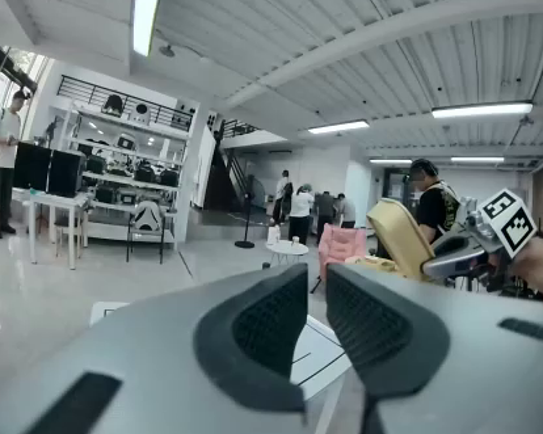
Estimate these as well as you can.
Query: Checking: how far is the surface at (454,243) from my camera right now, in m?
Result: 0.260 metres
Query: Who is nearer to the camera, the surface at (357,192) or the surface at (399,245)?
Result: the surface at (399,245)
Query: Tell me the distance between the surface at (304,49) and the surface at (357,192). Use m.
Result: 3.652 metres
Query: Can you measure the surface at (399,245) to the surface at (316,340), in m?
Result: 0.607 metres
Query: Need to know how much deeper the surface at (304,49) is than the surface at (316,340). Use m.
Result: 0.926 metres
